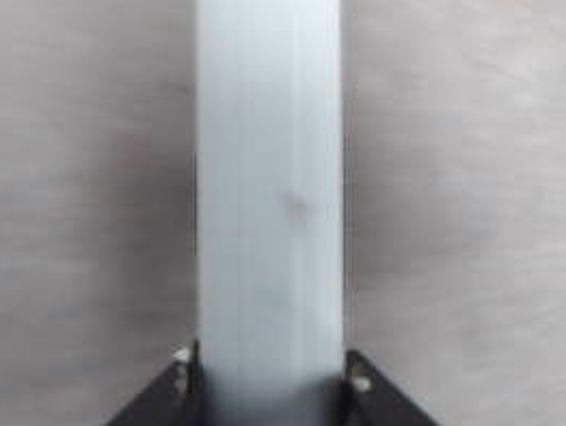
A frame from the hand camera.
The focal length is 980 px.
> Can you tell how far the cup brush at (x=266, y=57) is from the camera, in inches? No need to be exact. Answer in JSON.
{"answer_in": 4}
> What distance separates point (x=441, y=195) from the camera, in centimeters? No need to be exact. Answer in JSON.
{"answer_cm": 32}
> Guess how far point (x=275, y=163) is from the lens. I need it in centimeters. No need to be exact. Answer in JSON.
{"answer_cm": 11}
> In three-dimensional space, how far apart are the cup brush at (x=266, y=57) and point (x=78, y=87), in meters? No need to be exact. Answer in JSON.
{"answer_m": 0.22}
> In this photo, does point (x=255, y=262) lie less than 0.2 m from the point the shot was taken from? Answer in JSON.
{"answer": true}
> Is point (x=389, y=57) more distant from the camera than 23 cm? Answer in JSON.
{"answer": true}
